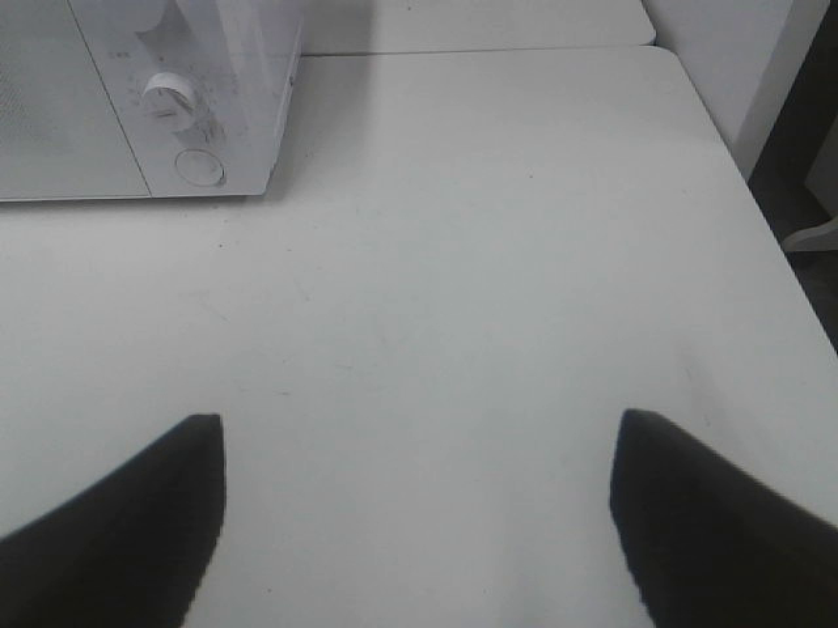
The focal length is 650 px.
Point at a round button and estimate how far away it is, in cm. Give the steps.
Pixel: (199, 166)
Endpoints: (176, 168), (223, 168)
Apparent size = 223 − 176 = 47 px
Physical size ≈ 3.6 cm
Distance = focal length × physical size ÷ apparent size = 650 × 3.6 ÷ 47 = 49.8 cm
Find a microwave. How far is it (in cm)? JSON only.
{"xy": [135, 98], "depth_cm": 46.4}
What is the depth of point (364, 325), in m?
0.463
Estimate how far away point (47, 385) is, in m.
0.438
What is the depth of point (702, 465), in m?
0.095
